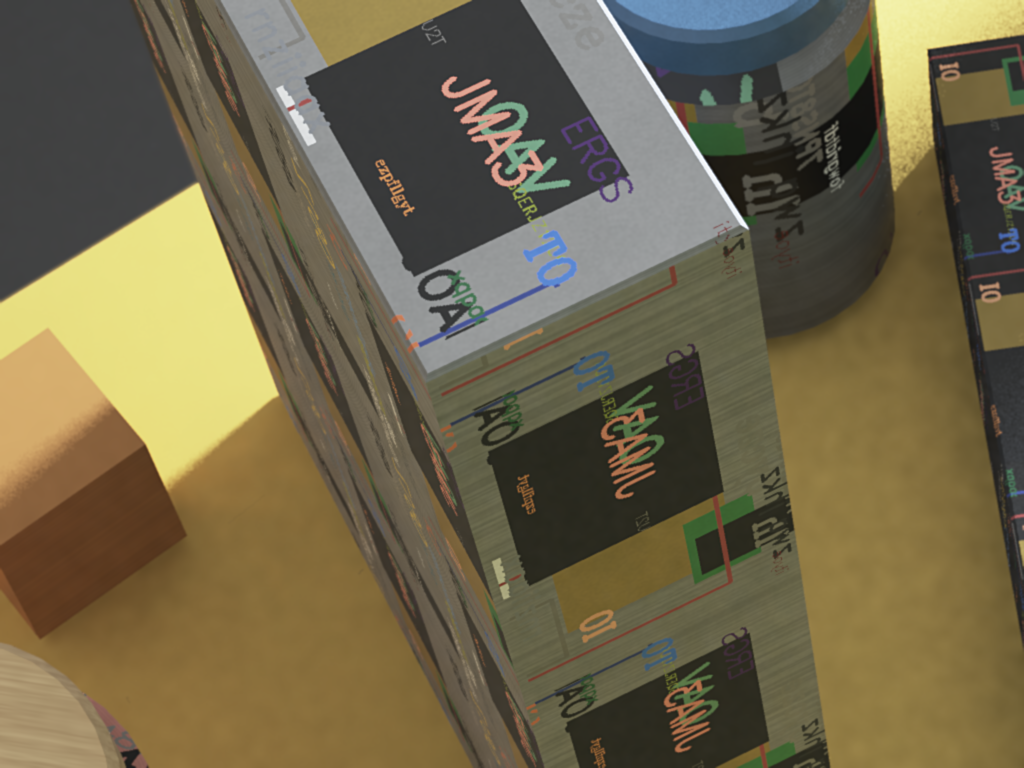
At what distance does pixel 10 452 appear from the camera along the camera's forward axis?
2.556ft

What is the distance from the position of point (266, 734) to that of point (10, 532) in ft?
0.24

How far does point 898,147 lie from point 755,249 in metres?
0.08

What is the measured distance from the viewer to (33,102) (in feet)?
6.89

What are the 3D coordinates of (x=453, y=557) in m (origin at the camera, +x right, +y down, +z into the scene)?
(-0.010, 0.028, 0.570)

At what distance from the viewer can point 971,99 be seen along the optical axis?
2.613 ft

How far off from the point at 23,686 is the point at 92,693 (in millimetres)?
134

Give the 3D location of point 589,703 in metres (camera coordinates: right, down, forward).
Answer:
(0.013, 0.053, 0.576)

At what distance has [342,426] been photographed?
0.67m

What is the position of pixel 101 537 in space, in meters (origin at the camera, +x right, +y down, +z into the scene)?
(-0.093, 0.035, 0.789)

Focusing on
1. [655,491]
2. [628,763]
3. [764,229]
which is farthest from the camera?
[764,229]

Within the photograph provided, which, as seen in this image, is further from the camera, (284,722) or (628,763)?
(284,722)

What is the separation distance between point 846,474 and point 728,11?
126 mm

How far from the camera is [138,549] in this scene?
801 mm

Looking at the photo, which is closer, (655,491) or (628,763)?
(655,491)

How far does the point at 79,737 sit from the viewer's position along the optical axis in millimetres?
650

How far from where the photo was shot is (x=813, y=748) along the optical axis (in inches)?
24.65

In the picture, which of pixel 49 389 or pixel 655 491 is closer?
pixel 655 491

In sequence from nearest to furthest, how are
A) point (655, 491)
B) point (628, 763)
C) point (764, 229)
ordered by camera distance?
point (655, 491) → point (628, 763) → point (764, 229)

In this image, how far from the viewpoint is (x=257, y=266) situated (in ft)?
2.29

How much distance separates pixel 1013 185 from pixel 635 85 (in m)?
0.29

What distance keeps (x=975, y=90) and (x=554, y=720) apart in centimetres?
27.2

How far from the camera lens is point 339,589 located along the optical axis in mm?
796
